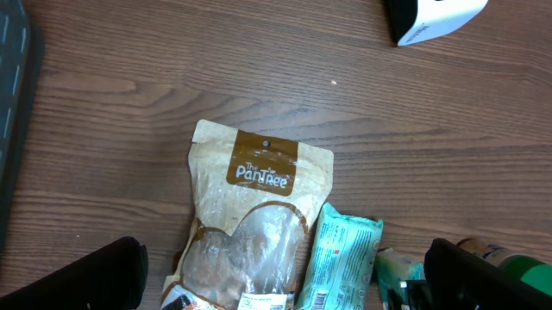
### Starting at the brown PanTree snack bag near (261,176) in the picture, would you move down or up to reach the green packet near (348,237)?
down

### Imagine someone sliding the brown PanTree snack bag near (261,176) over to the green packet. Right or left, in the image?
right

